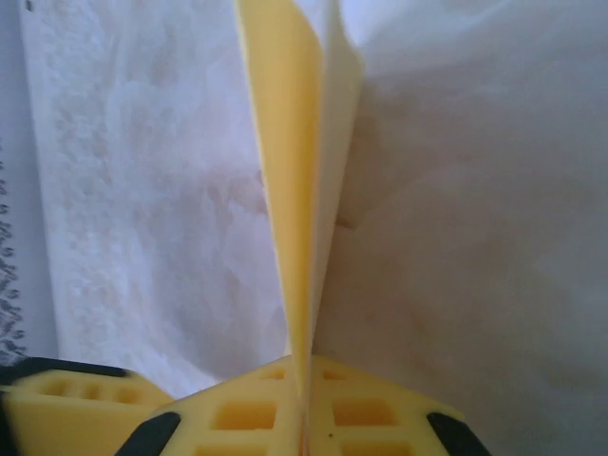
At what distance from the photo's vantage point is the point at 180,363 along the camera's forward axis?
19.9 cm

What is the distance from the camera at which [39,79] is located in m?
0.403

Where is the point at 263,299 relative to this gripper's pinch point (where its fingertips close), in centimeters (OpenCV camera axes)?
(-1.5, -1.1, 4.3)

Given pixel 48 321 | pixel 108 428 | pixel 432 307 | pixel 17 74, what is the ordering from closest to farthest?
1. pixel 432 307
2. pixel 108 428
3. pixel 17 74
4. pixel 48 321

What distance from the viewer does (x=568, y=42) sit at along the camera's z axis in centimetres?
6.3

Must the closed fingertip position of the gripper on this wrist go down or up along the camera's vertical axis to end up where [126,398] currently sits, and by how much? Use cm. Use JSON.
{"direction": "down", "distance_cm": 2.4}

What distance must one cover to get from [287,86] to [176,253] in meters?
0.118

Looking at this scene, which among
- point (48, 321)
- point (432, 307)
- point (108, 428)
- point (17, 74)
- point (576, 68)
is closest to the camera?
point (576, 68)

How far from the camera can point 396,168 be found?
9.0cm

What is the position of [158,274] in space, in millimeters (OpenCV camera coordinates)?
(-82, 23, 208)

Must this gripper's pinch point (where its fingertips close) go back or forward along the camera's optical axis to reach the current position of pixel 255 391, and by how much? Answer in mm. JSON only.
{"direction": "back", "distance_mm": 23}

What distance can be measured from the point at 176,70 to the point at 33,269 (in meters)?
0.472

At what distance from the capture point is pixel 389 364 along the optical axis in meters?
0.097

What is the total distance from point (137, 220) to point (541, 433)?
0.215 meters

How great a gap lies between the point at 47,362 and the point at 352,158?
13.2 centimetres

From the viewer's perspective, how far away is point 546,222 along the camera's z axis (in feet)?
0.222

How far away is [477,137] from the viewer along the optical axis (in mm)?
75

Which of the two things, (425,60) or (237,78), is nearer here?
(425,60)

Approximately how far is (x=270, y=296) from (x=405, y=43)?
0.292ft

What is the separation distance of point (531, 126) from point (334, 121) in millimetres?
44

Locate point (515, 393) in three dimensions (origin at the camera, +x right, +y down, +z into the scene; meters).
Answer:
(0.043, 0.033, 0.075)

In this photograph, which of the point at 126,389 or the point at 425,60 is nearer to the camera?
the point at 425,60

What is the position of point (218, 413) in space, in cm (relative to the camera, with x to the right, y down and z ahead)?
(-1.5, 3.2, 6.5)

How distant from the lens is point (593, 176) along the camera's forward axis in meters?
0.062

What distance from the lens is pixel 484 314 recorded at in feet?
0.255

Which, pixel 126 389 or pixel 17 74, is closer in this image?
pixel 126 389

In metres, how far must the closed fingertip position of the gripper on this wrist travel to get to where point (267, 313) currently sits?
0.044
